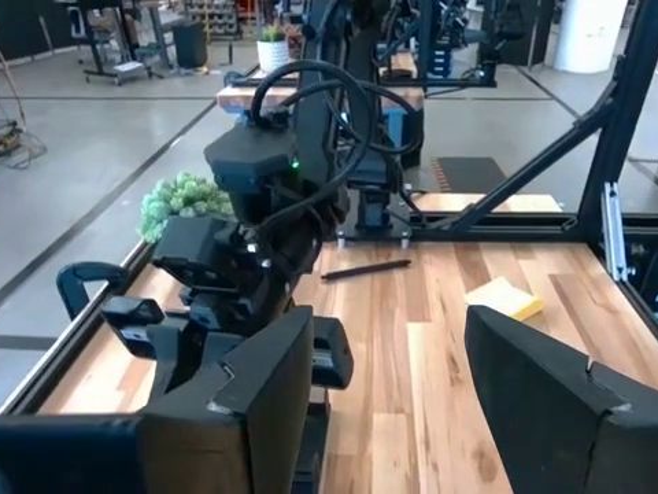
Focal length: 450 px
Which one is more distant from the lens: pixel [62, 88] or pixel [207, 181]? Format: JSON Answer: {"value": "pixel [62, 88]"}
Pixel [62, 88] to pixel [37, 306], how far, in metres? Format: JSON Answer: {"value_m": 4.30}
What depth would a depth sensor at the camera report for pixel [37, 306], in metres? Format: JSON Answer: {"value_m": 2.04}
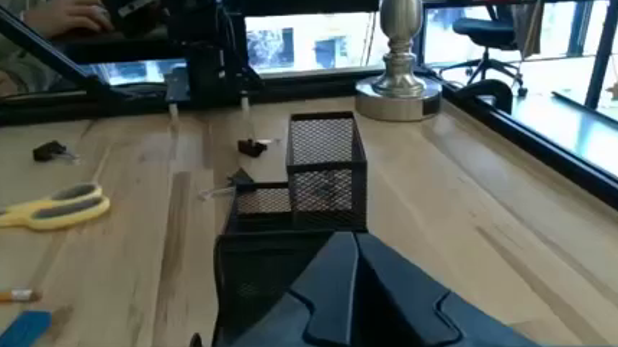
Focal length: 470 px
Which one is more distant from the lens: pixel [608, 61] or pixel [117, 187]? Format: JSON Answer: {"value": "pixel [608, 61]"}
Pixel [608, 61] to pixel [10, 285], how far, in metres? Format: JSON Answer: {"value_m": 3.57}
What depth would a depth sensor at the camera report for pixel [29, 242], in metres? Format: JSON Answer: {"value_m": 0.41}
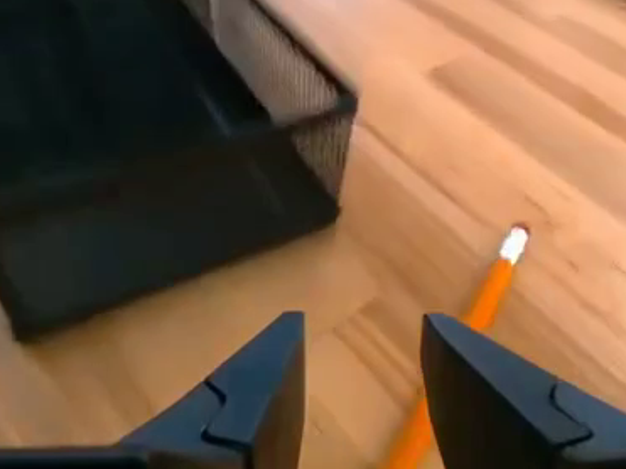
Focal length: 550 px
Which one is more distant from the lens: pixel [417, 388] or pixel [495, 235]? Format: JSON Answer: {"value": "pixel [495, 235]"}
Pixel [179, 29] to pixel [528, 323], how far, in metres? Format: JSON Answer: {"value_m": 0.19}
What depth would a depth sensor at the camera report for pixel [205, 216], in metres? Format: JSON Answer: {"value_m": 0.18}
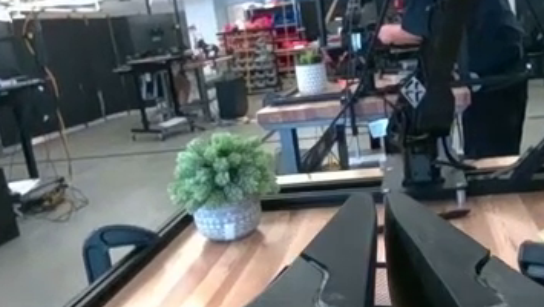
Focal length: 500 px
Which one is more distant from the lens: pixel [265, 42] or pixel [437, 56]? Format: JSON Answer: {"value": "pixel [265, 42]"}
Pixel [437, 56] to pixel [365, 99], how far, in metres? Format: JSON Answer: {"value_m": 1.19}
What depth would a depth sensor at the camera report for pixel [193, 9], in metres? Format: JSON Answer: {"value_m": 5.23}
